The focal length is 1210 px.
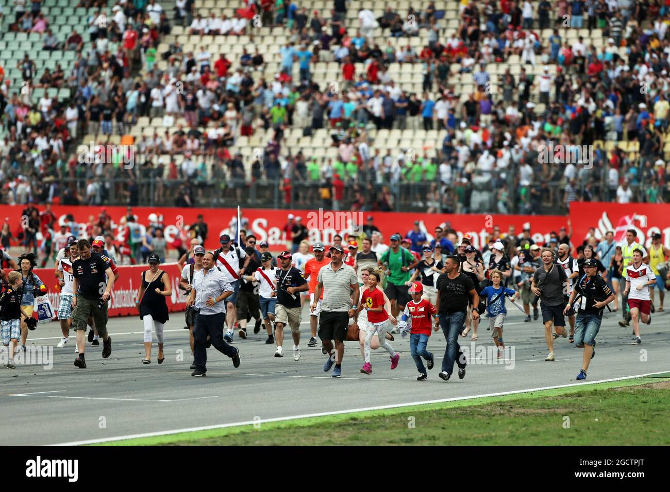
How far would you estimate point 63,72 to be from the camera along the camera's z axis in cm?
4522

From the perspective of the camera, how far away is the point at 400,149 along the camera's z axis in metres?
39.4

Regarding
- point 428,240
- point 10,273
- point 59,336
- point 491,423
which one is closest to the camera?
point 491,423

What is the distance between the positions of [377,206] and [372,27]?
32.1 feet

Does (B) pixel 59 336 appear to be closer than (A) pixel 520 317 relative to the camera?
Yes

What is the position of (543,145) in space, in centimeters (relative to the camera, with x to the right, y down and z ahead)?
(616, -297, 3562)

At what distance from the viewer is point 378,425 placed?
12.8 metres

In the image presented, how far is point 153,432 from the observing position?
12.4m

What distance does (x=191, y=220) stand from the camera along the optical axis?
3831 cm

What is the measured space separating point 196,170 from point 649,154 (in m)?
13.9

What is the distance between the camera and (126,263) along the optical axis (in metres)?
36.5

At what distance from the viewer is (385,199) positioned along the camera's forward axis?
120 ft

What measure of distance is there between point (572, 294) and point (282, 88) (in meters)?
25.2

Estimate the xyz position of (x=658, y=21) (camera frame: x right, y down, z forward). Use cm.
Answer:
(1083, -752, 4044)

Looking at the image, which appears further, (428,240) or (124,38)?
(124,38)

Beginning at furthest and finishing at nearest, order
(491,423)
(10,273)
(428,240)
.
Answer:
(428,240) → (10,273) → (491,423)

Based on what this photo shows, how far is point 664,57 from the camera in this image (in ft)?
128

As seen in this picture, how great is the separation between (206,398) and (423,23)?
3061 centimetres

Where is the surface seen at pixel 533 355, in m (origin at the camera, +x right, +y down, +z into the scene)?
(3.31, 1.84, 20.17)

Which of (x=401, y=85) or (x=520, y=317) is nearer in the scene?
(x=520, y=317)

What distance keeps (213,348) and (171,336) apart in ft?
6.78

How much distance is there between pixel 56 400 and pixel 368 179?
74.1 feet

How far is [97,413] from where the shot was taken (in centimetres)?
1374
